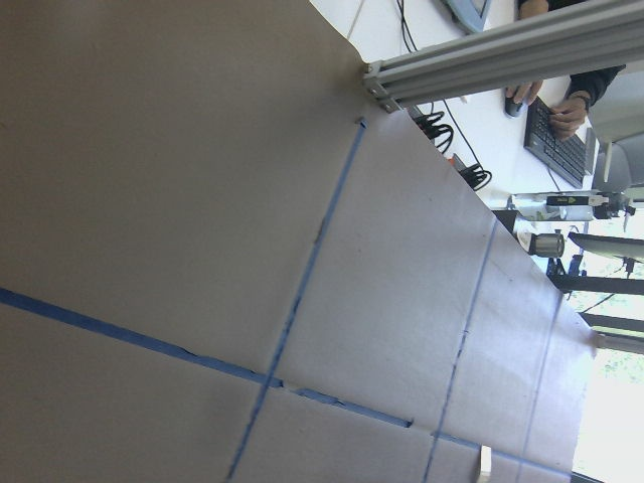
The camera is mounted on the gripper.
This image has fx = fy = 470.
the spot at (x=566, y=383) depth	1205 mm
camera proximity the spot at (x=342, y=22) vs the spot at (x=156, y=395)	The spot at (x=156, y=395)
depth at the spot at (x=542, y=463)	1111 mm
